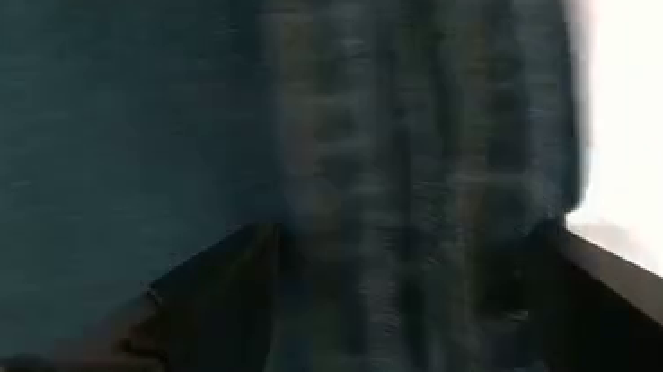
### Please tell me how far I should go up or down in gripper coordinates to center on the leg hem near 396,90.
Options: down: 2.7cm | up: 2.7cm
up: 2.7cm

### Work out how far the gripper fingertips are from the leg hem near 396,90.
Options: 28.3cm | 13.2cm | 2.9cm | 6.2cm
2.9cm

